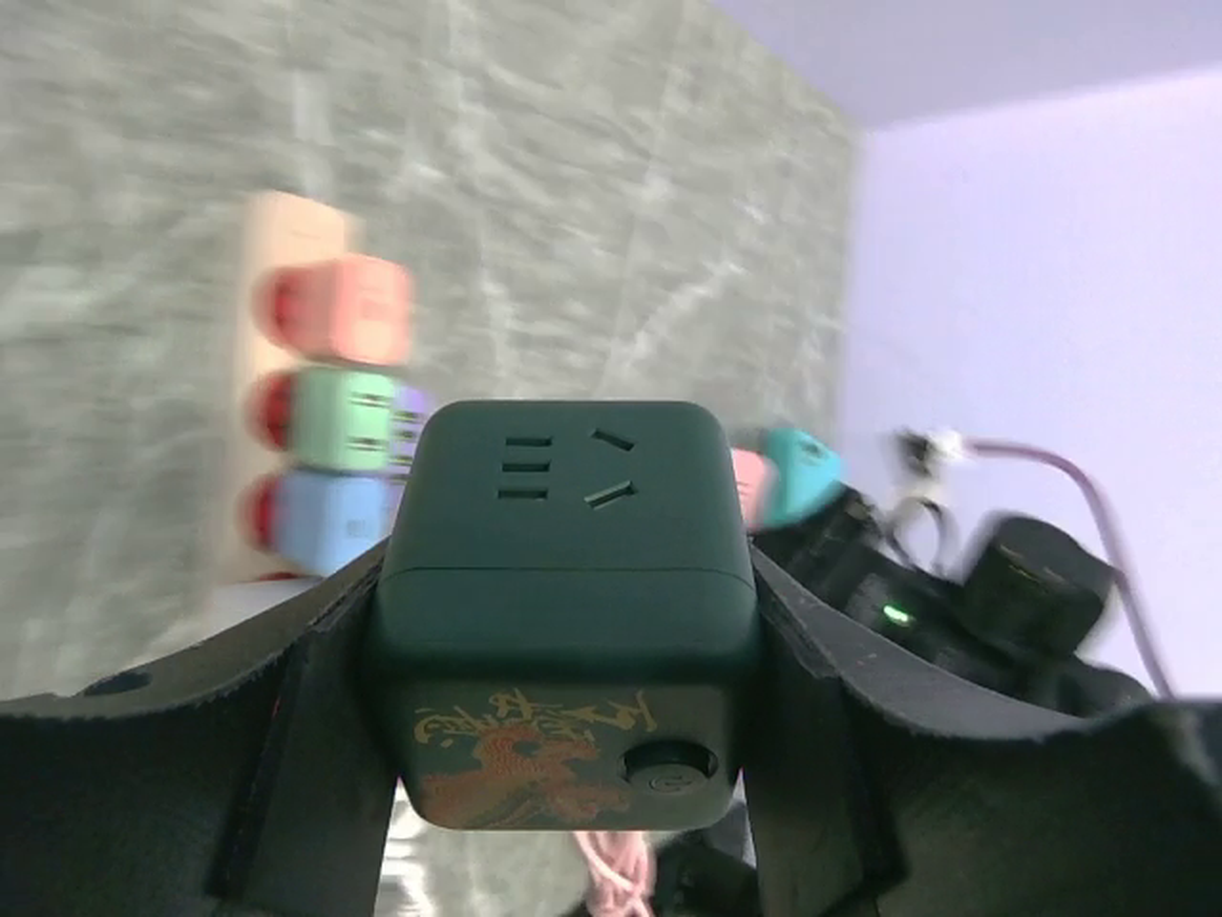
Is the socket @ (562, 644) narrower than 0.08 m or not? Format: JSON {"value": true}
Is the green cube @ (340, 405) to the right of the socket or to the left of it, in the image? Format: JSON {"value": "left"}
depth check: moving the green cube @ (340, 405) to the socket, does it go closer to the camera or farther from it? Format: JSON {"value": "closer"}
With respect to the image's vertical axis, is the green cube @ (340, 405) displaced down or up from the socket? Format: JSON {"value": "up"}
